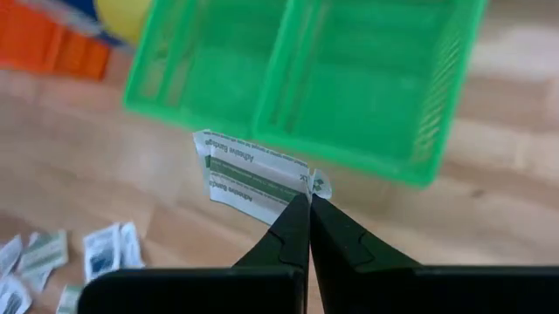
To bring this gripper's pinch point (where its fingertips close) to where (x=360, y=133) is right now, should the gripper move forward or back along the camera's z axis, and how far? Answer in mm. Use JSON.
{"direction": "forward", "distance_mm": 111}

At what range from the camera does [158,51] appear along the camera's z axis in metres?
0.23

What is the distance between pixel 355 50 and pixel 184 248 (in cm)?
23.1

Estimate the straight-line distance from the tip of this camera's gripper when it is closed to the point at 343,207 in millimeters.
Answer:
123

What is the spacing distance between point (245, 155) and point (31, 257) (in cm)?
35.3

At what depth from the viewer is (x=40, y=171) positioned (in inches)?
13.19

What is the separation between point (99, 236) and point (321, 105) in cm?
26.3

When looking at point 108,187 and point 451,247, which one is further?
point 108,187

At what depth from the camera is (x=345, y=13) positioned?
23.2 cm

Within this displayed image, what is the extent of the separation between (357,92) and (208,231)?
0.582ft

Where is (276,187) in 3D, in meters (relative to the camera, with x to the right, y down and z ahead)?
(-0.003, 0.013, 0.123)

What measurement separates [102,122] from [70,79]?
0.08 m

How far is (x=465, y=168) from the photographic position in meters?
0.20

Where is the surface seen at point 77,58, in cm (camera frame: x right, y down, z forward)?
(-21.0, -10.1, 28.3)

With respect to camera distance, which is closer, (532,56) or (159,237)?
(532,56)

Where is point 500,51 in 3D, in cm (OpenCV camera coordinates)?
(15.2, -7.5, 19.6)

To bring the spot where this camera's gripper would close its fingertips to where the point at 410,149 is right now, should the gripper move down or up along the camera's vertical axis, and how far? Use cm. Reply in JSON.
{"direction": "up", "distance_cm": 2.4}

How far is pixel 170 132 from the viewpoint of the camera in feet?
0.93

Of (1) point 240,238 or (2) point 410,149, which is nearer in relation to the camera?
(2) point 410,149

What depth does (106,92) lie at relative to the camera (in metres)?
0.32

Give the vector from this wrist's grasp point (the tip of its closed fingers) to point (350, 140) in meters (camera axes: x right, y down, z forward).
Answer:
(0.042, -0.031, 0.113)

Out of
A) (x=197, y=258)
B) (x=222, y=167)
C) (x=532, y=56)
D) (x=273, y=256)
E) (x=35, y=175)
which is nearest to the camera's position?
(x=273, y=256)

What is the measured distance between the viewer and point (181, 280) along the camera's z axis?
34mm

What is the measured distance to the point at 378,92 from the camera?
0.22 m

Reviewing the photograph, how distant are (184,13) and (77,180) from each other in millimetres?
222

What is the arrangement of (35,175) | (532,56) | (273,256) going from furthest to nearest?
(35,175), (532,56), (273,256)

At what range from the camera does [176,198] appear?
27.2cm
